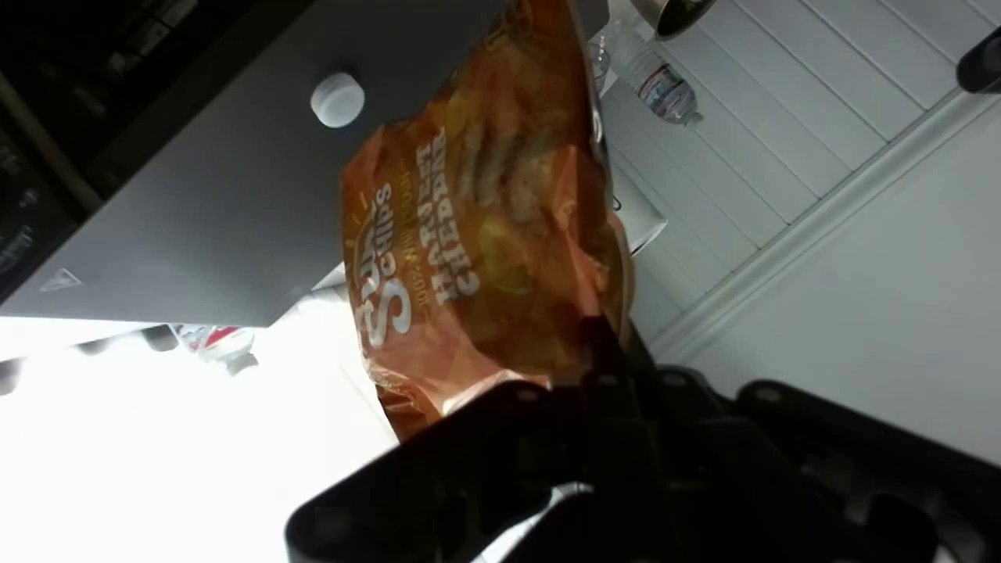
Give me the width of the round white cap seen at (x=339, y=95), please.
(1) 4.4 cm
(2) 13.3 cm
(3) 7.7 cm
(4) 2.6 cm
4
